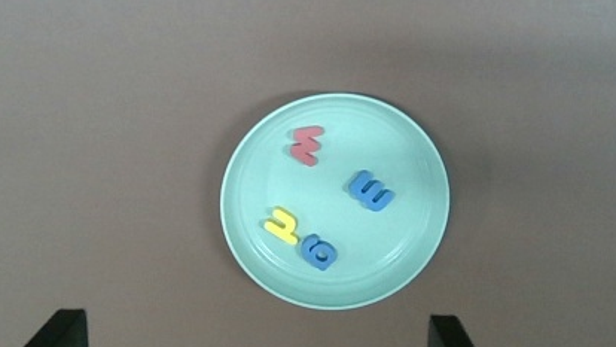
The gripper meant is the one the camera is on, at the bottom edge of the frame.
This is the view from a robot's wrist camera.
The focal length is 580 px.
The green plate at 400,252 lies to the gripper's right.
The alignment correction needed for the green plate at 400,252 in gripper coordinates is 105 millimeters to the right and 86 millimeters down.
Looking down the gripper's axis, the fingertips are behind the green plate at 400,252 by 353 millimeters.
